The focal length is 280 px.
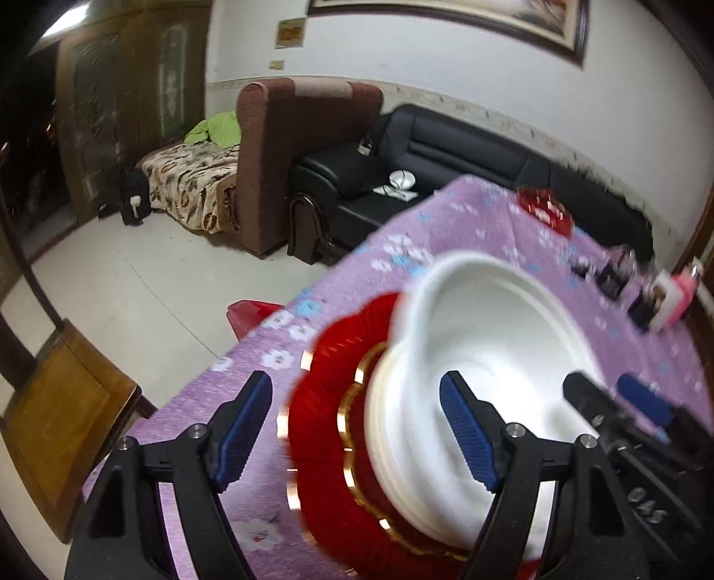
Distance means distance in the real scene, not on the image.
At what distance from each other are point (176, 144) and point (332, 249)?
1943 mm

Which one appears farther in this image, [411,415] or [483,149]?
[483,149]

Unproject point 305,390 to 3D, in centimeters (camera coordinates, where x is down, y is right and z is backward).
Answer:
(4.4, -2.5, -12.9)

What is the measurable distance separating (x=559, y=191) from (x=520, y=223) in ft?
3.435

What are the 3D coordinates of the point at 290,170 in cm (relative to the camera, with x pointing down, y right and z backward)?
(-61.9, -31.6, -118.0)

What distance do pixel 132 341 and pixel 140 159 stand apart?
2070mm

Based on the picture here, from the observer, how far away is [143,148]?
1751 mm

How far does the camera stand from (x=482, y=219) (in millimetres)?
413

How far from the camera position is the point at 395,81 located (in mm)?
1357

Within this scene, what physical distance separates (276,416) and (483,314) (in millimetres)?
138

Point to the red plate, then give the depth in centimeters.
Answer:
(330, 402), 13.7 centimeters

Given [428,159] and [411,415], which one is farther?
[428,159]

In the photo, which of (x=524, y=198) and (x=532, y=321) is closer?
(x=532, y=321)

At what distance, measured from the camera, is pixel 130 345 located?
93.4 cm

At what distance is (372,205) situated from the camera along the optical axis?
3.903 feet

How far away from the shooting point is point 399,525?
0.098 meters

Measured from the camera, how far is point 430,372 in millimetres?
141

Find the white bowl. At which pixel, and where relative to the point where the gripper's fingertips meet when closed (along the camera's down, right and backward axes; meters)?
(490, 357), offset (0.001, 0.085, -0.026)

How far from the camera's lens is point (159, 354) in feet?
3.085
